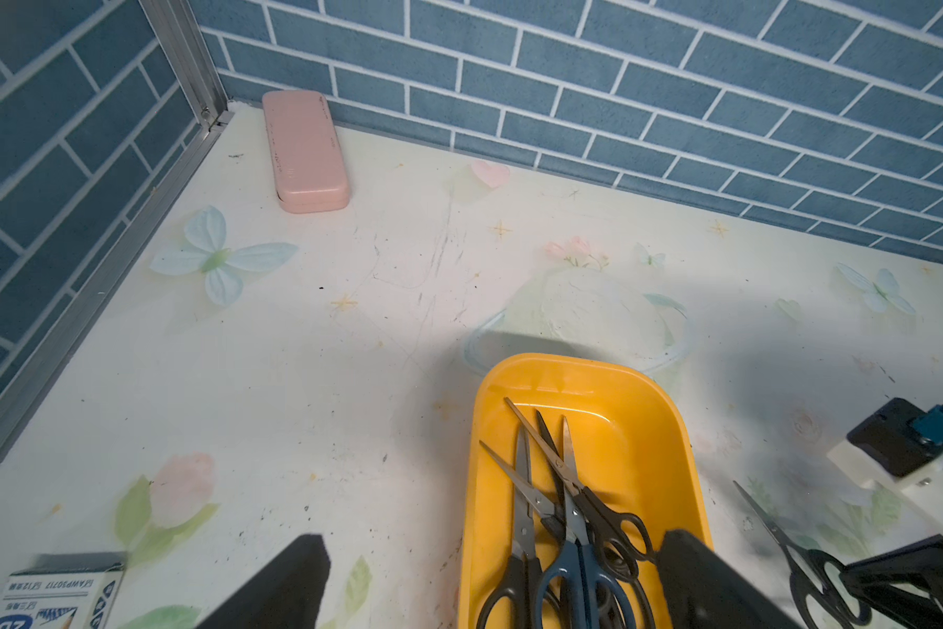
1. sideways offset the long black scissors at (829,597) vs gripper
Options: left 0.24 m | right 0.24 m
right 0.24 m
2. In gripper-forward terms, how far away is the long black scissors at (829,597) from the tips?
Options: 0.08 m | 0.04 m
0.08 m
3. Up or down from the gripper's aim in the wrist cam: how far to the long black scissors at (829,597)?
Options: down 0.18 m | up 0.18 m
down 0.18 m
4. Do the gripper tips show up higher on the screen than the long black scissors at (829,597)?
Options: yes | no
yes
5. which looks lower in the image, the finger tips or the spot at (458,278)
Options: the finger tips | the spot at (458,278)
the finger tips
